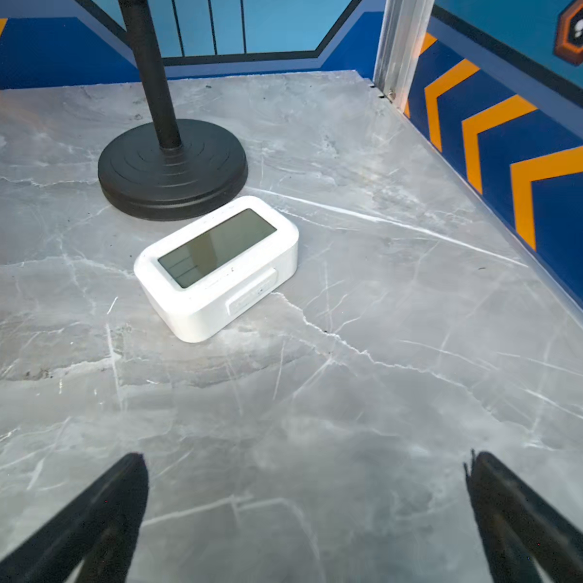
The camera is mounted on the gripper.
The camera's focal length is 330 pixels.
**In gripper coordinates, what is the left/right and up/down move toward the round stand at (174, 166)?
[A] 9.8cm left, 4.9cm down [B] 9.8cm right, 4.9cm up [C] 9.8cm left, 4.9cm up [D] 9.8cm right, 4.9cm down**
[C]

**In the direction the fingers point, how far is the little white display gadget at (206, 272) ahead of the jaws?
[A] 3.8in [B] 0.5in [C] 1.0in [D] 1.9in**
[A]

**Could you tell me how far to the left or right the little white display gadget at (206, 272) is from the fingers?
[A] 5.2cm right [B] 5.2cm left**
[B]

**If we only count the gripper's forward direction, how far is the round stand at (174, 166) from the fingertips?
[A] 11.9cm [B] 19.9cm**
[B]

